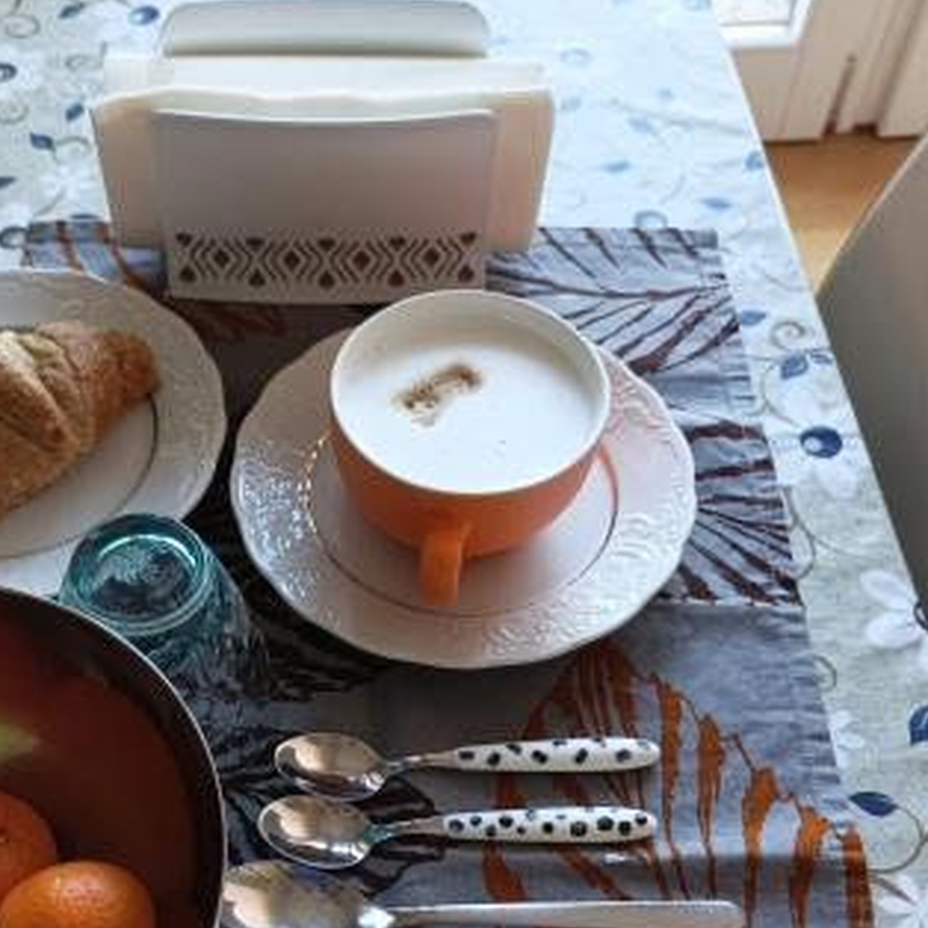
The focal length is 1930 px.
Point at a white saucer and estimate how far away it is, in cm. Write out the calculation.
Location: (492, 589)
Edge pixels: (237, 518), (681, 554)
Apparent size = √((681 - 237)² + (554 - 518)²) = 445 px
Actual size ≈ 18.1 cm
Distance = focal length × actual size / apparent size = 1930 × 18.1 / 445 = 78.5 cm
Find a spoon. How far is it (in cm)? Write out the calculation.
Location: (353, 923)
Edge pixels: (223, 917), (743, 917)
Apparent size = 743 - 223 = 520 px
Actual size ≈ 19.0 cm
Distance = focal length × actual size / apparent size = 1930 × 19.0 / 520 = 70.5 cm
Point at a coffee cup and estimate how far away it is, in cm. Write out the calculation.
Location: (465, 424)
Edge pixels: (421, 595), (521, 302)
Apparent size = √((521 - 421)² + (595 - 302)²) = 310 px
Actual size ≈ 12.4 cm
Distance = focal length × actual size / apparent size = 1930 × 12.4 / 310 = 77.2 cm
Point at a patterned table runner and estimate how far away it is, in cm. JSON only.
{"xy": [616, 684], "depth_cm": 76.7}
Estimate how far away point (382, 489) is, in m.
0.753
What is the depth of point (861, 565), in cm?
79.5
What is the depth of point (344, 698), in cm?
76.8
